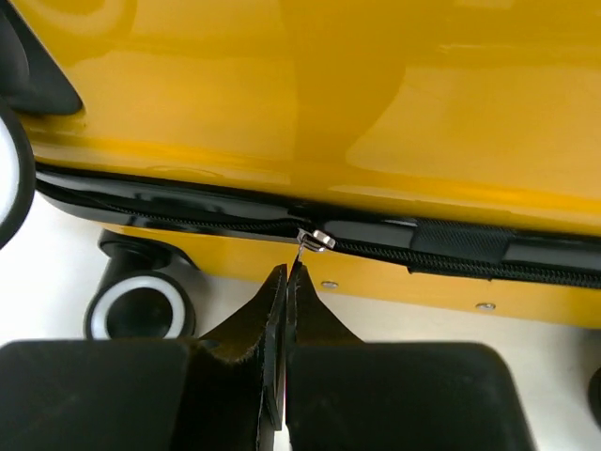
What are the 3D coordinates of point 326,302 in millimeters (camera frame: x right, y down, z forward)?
(15, 51, 243)

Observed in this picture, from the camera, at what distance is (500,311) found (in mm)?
225

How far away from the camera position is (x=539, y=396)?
0.210 m

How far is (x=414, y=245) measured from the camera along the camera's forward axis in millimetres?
140

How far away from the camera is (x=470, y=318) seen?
236mm

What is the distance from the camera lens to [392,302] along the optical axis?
241mm

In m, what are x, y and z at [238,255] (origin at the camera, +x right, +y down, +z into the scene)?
(-0.037, 0.017, 0.210)

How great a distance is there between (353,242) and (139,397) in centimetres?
12.0

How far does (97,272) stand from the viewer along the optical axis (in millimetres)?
254

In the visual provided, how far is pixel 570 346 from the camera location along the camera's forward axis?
22.4cm

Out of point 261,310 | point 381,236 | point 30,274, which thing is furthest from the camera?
point 30,274

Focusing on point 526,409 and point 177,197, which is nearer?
point 177,197

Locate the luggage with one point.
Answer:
(329, 94)

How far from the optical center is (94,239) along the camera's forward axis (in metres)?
0.266

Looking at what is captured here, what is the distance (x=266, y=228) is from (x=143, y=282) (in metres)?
0.107

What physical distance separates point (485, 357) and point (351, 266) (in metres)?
0.163

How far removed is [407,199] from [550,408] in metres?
0.170

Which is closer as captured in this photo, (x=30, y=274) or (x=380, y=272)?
(x=380, y=272)
